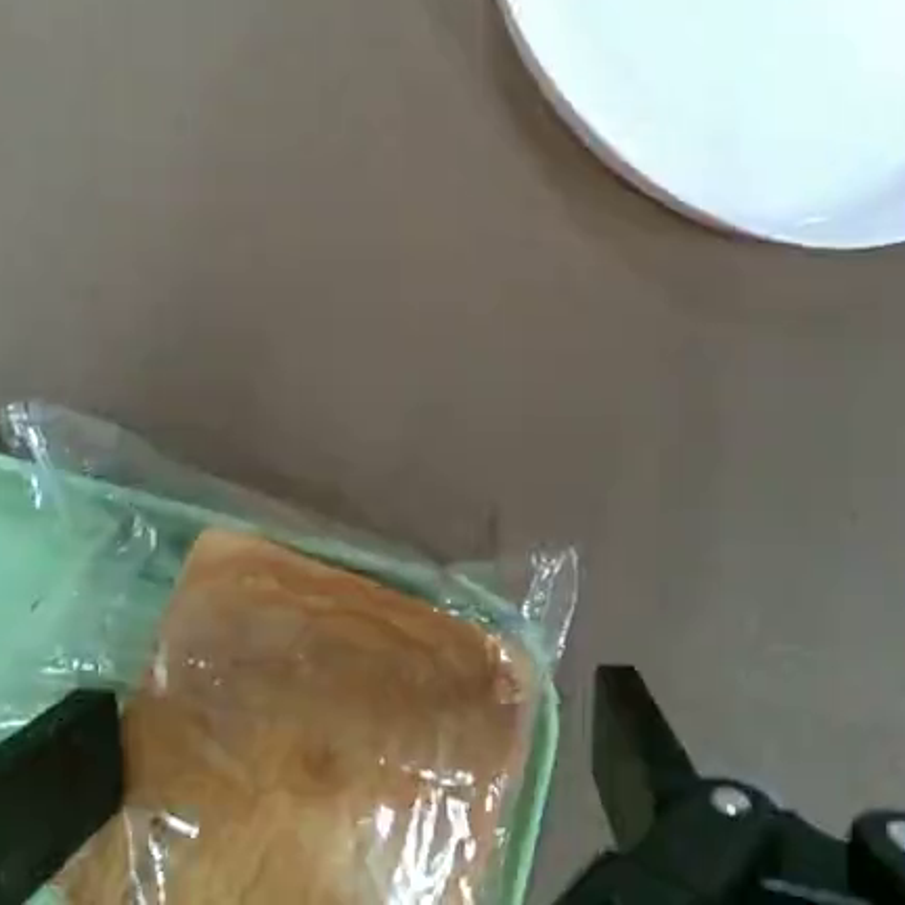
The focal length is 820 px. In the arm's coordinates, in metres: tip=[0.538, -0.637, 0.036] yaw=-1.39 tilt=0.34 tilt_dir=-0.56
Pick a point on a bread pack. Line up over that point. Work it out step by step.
Bread pack: pixel (325, 736)
Where the gripper would land: (360, 677)
Offset right in the image ≈ -0.009 m
Offset up in the image ≈ -0.008 m
Image right, in the arm's axes = (cos(yaw), sin(yaw)) = (cos(-1.39), sin(-1.39)) = (0.180, -0.984)
Image up, in the arm's axes = (-sin(yaw), cos(yaw)) = (0.984, 0.180)
Move = offset right · image right + offset up · image up = -0.009 · (0.180, -0.984) + (-0.008) · (0.984, 0.180) = (-0.009, 0.007) m
Goal = tip + move = (0.538, -0.637) + (-0.009, 0.007) = (0.529, -0.630) m
Distance to move = √((-0.009)² + 0.007²) = 0.011 m
Lined up before moving (within 0.02 m)? 0.011 < 0.02, so yes
